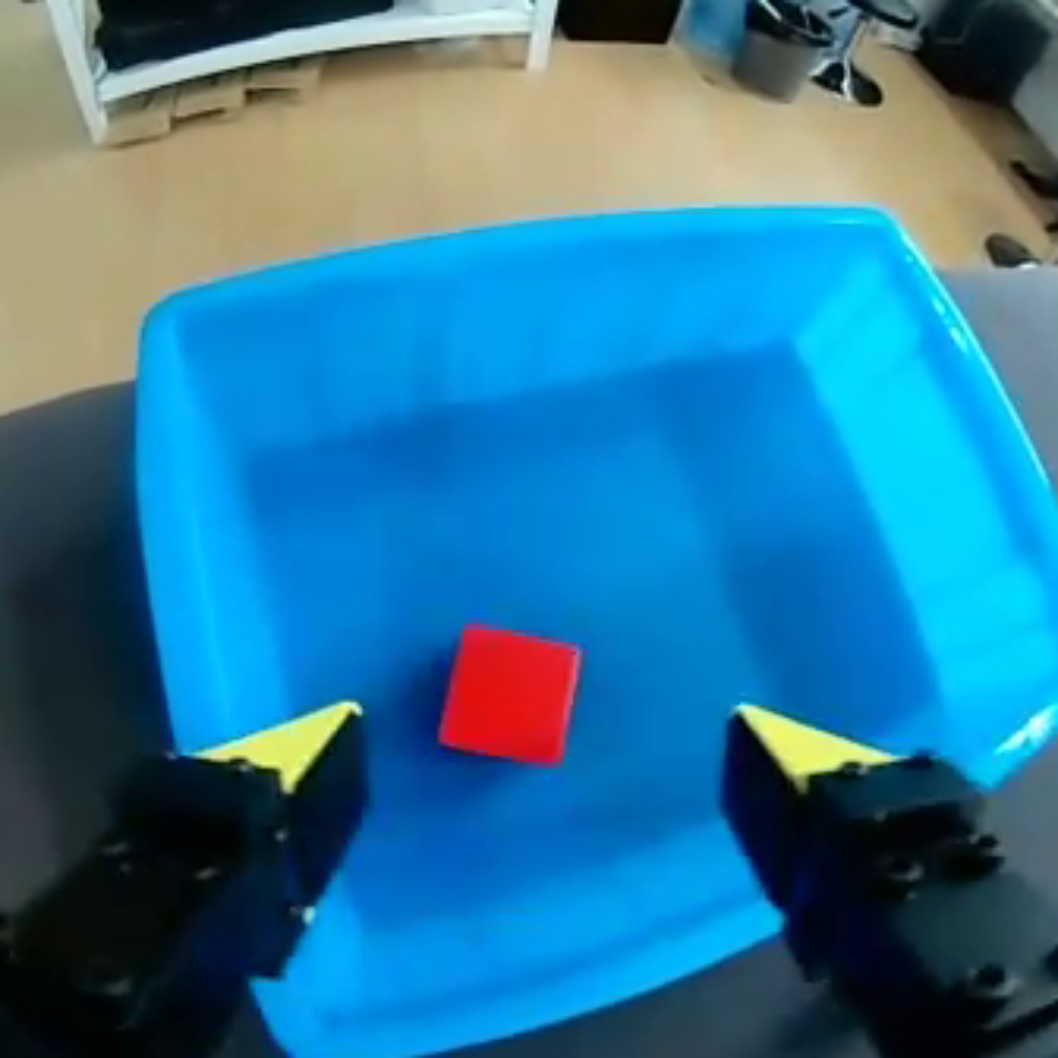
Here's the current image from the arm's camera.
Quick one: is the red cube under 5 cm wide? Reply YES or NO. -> YES
